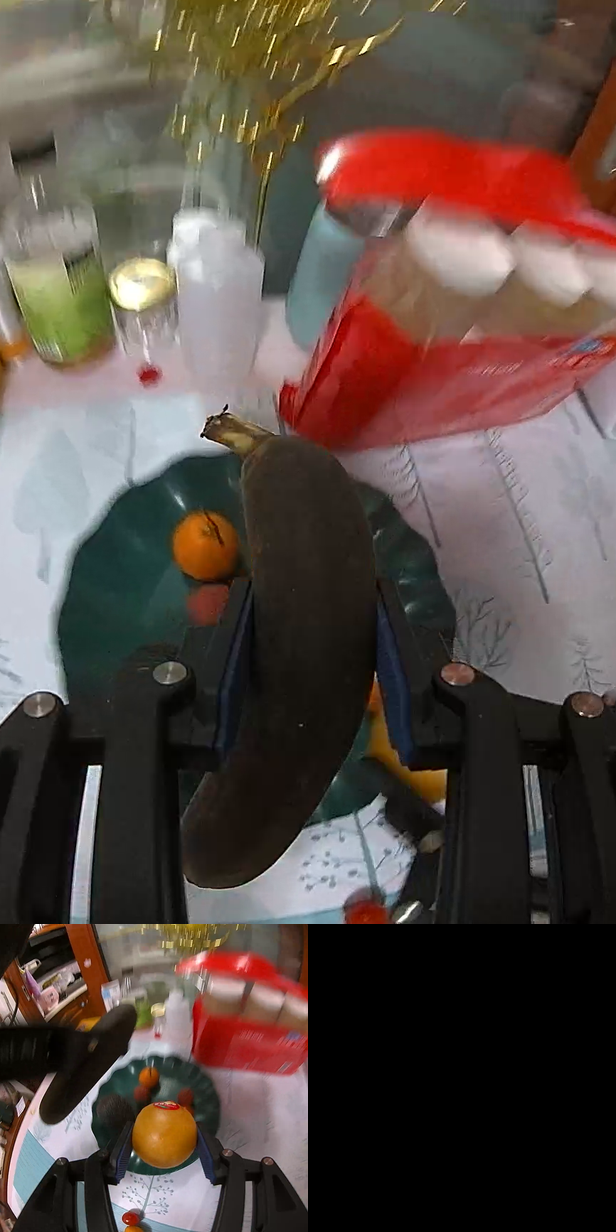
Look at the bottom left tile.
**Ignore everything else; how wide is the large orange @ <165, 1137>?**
0.049 m.

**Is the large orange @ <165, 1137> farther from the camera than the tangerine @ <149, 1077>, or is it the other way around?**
The tangerine.

